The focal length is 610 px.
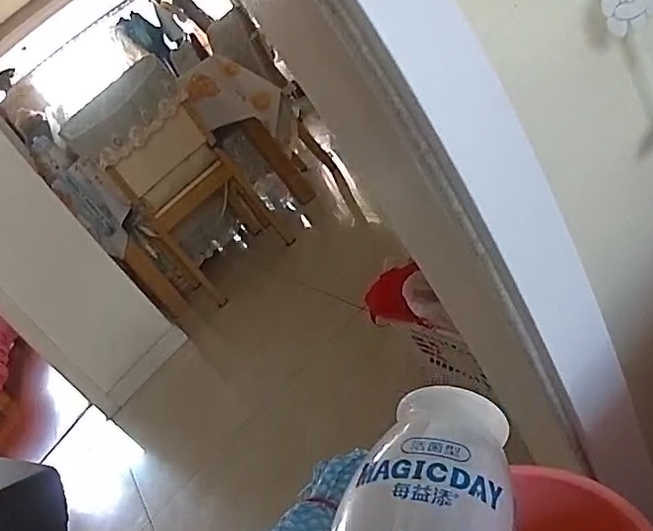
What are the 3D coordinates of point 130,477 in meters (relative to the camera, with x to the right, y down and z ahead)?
(-0.618, 0.619, 1.717)

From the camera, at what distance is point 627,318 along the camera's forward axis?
1.392ft

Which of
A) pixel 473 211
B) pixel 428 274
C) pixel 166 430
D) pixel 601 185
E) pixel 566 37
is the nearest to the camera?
pixel 473 211

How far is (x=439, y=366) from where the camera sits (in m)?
1.178

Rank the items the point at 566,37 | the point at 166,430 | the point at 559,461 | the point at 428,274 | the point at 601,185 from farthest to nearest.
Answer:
the point at 166,430, the point at 428,274, the point at 559,461, the point at 601,185, the point at 566,37

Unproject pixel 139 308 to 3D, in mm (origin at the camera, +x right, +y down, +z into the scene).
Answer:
(-696, 135, 2188)

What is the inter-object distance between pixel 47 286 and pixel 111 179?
0.435 metres

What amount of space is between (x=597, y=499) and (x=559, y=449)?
18.2 centimetres

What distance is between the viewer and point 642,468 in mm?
413

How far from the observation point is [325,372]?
151.3 centimetres

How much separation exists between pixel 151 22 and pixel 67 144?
3293 millimetres

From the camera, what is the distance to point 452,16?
0.274 metres

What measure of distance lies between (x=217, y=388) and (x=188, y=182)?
81.6 cm

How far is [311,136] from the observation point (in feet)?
9.232

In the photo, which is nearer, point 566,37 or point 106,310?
point 566,37

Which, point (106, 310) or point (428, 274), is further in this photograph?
point (106, 310)

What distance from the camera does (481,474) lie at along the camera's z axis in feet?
0.378

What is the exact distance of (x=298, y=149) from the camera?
2.756m

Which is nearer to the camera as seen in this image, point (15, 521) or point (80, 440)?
point (15, 521)

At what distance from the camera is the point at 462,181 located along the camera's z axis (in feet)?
0.966

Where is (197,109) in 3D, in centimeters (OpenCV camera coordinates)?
(-49.3, -61.1, 224.7)

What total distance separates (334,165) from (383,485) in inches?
109.18

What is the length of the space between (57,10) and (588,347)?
5518mm
